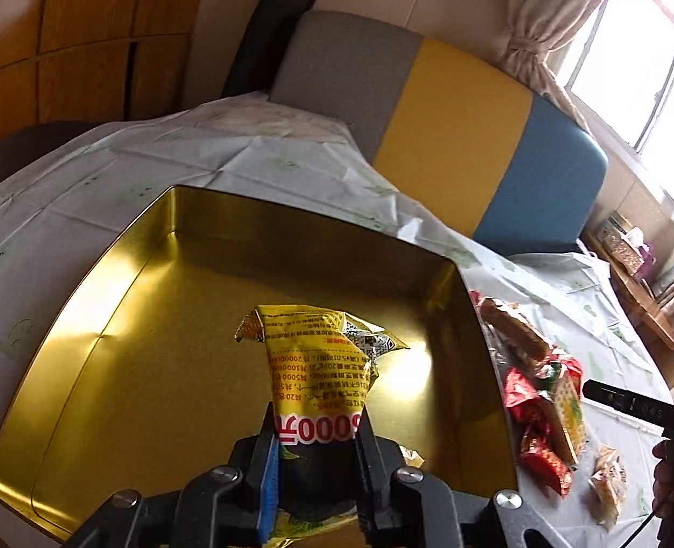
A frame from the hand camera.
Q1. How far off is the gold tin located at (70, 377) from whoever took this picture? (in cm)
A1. 14.6 cm

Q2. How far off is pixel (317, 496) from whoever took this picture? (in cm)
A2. 8.3 cm

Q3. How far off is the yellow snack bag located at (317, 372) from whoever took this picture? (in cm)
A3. 9.5 cm

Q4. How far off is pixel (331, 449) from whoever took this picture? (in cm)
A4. 8.8 cm

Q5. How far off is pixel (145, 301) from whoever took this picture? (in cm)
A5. 21.8 cm

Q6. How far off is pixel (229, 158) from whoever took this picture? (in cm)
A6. 43.4 cm

